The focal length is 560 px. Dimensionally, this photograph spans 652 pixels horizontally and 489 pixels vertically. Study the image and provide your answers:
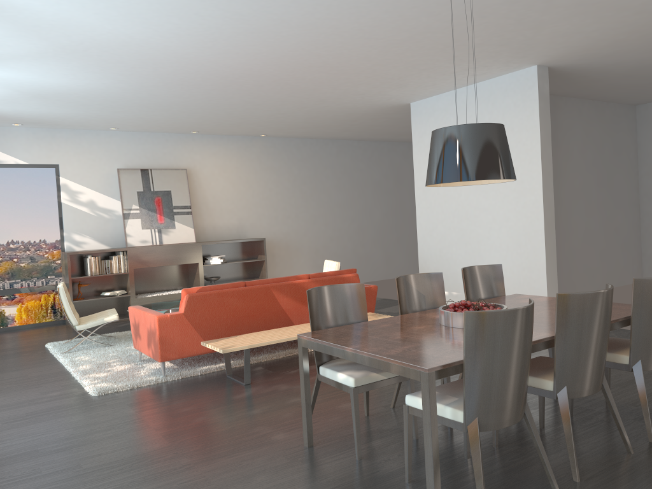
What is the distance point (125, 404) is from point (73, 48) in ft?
10.7

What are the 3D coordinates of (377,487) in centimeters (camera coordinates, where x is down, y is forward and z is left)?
(130, 297, -27)

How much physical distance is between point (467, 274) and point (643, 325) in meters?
1.49

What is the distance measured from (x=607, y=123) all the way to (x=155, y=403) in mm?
8549

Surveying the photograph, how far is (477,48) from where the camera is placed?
5969 millimetres

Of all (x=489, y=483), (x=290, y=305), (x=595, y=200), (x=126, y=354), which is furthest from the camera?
(x=595, y=200)

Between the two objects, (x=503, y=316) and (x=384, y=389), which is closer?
(x=503, y=316)

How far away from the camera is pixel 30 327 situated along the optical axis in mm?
8923

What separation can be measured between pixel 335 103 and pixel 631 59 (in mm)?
3870

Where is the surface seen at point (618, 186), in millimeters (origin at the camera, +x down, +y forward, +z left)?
(-907, 9719, -5036)

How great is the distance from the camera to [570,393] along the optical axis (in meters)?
3.03

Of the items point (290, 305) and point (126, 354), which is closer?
point (290, 305)

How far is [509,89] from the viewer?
23.5 ft

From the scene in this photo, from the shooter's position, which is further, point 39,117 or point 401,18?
point 39,117

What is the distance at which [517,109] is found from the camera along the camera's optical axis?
7075 millimetres

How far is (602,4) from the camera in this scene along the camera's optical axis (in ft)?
16.0

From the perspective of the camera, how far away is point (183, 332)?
533 cm

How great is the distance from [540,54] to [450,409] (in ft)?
16.3

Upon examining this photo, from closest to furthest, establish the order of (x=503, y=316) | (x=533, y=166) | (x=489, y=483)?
(x=503, y=316) < (x=489, y=483) < (x=533, y=166)

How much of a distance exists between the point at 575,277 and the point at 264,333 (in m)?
5.78

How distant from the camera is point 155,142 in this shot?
9982 mm

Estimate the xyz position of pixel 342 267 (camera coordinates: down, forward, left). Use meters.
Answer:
(0.60, 12.23, -0.37)

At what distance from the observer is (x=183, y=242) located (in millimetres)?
9886
